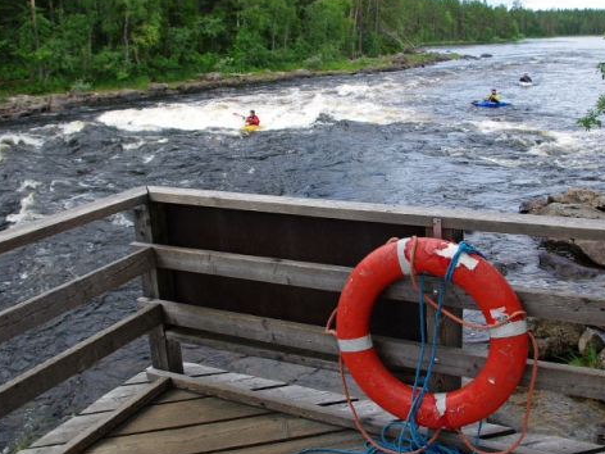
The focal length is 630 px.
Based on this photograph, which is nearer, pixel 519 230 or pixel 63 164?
pixel 519 230

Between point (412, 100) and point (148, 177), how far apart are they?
15.7 m

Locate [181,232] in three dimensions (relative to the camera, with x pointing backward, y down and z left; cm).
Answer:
(-301, 3, 57)

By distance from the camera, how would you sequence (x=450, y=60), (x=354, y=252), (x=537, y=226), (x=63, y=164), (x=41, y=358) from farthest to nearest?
(x=450, y=60) → (x=63, y=164) → (x=41, y=358) → (x=354, y=252) → (x=537, y=226)

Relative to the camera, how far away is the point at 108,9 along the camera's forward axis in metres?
36.5

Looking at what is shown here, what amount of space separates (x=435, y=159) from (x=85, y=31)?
2705cm

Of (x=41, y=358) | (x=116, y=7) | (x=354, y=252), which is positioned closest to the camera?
(x=354, y=252)

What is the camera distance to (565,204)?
10.0 meters

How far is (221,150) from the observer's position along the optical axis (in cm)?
1690

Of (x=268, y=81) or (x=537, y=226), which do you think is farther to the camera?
(x=268, y=81)

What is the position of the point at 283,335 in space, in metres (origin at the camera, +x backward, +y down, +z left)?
(-2.76, 0.47, 0.08)

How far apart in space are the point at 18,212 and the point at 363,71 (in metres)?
38.0

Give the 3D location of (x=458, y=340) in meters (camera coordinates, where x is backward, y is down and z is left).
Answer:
(-2.44, 0.45, -0.61)

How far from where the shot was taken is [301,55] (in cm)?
4960

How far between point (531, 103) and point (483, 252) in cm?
1787

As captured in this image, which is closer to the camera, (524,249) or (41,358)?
(41,358)

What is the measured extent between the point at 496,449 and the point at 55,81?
32.7 metres

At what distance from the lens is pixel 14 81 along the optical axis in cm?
3066

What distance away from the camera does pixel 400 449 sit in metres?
2.40

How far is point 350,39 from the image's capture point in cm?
5957

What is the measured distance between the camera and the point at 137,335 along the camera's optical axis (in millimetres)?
2952

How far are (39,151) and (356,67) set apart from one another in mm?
35625
